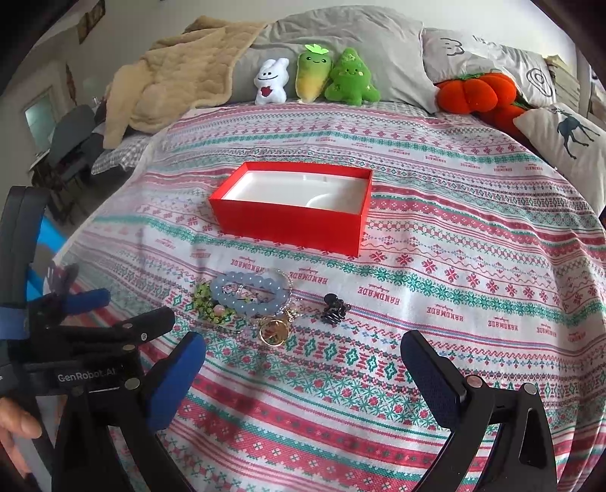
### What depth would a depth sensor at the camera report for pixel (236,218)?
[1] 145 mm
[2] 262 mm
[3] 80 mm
2

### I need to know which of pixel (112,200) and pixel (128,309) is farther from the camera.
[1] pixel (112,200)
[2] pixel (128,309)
1

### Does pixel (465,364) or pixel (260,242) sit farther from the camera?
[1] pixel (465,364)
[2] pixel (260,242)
2

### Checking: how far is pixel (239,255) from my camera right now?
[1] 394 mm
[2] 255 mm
2

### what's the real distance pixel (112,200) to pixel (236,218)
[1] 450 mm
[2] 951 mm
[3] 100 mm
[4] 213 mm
1

